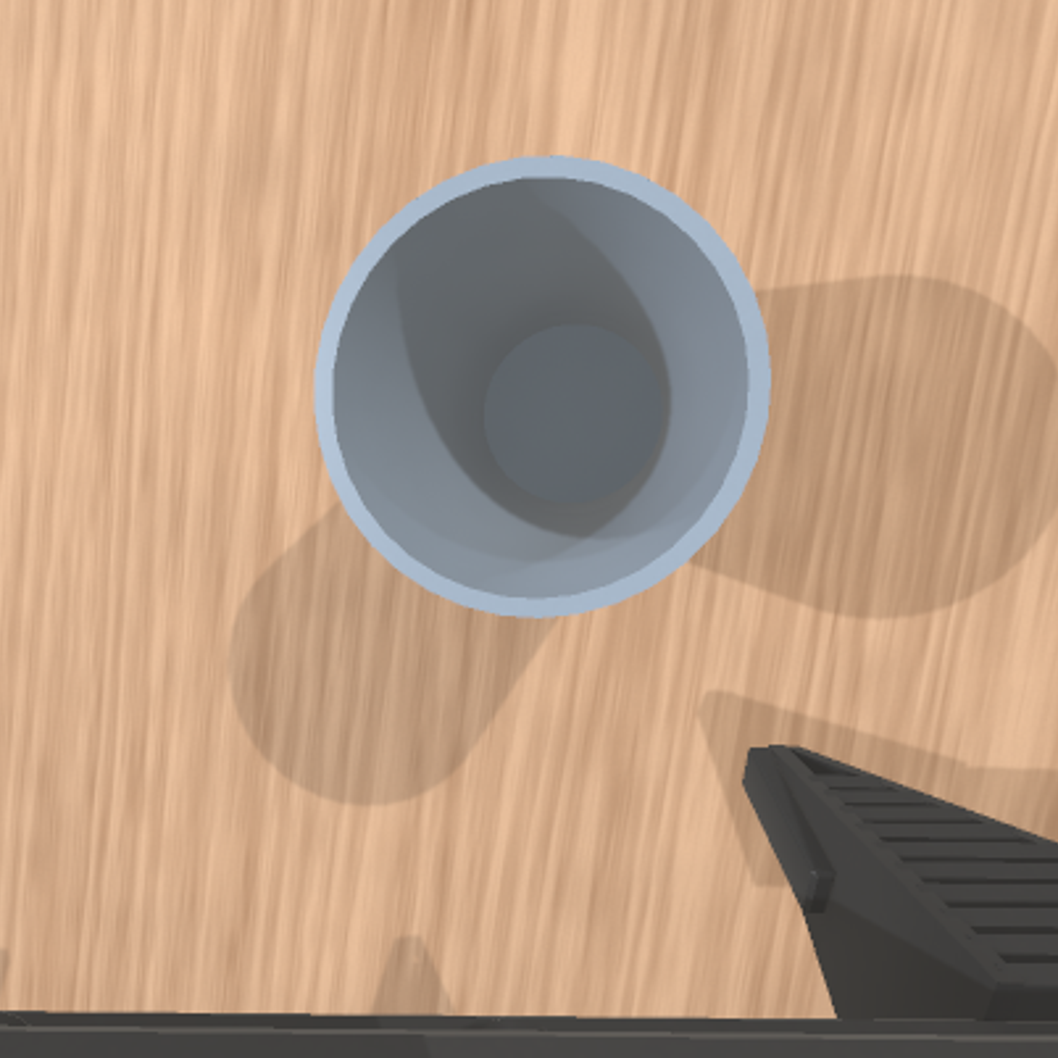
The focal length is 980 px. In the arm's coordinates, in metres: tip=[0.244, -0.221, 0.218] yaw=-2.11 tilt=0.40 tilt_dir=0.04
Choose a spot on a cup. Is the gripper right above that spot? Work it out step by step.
Cup: at (543, 385)
Where the gripper would land: (493, 596)
Gap right in the picture ≈ 0.011 m
Gap up in the picture ≈ 0.051 m
Picture right, in the arm's axes = (cos(yaw), sin(yaw)) = (cos(-2.11), sin(-2.11)) = (-0.513, -0.858)
Picture up, in the arm's axes = (-sin(yaw), cos(yaw)) = (0.858, -0.513)
Move = gap right · picture right + gap up · picture up = 0.011 · (-0.513, -0.858) + 0.051 · (0.858, -0.513) = (0.038, -0.036) m
Target = tip + move = (0.244, -0.221) + (0.038, -0.036) = (0.282, -0.257) m
Length of the move = √(0.038² + (-0.036)²) = 0.052 m
Lined up (within 0.02 m)? 0.052 ≥ 0.02, so no
